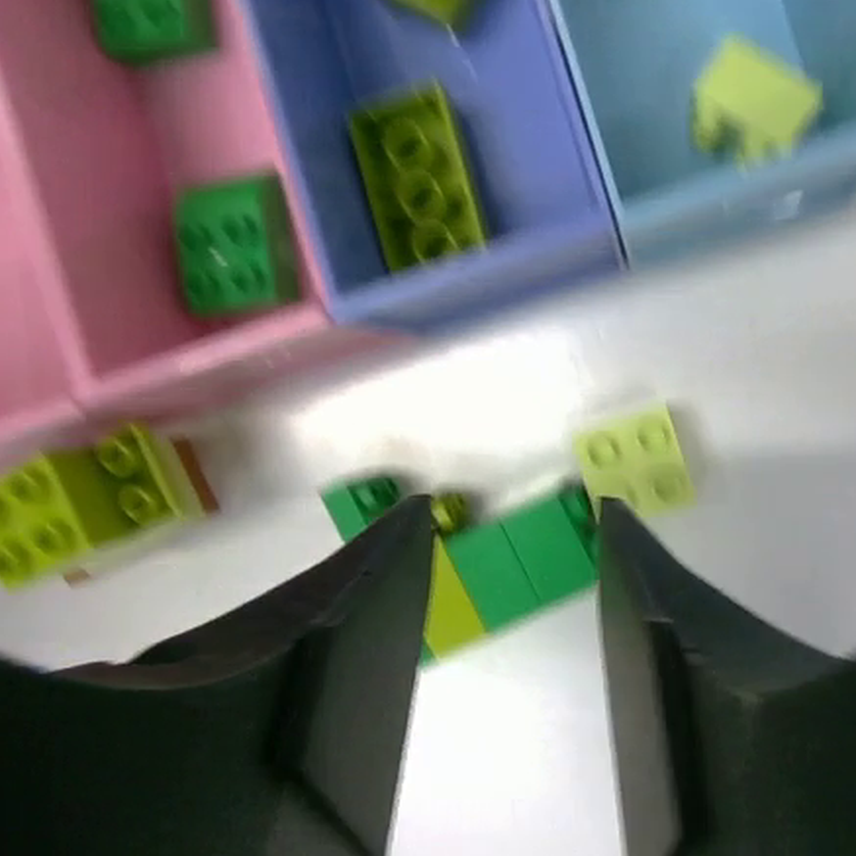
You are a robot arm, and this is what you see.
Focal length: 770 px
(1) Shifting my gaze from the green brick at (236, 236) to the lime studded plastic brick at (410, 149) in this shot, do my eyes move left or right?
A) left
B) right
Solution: B
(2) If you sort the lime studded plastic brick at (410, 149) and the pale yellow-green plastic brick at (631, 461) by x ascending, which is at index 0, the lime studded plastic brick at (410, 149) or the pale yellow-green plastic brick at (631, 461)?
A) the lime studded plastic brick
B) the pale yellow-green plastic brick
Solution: A
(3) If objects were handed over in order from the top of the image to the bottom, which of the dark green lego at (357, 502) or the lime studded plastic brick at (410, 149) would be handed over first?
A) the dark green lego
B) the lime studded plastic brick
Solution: B
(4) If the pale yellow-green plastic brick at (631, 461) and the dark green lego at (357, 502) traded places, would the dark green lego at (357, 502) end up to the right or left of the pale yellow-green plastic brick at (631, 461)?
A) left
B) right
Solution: B
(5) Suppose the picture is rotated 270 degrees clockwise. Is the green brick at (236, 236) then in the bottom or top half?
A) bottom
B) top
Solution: A
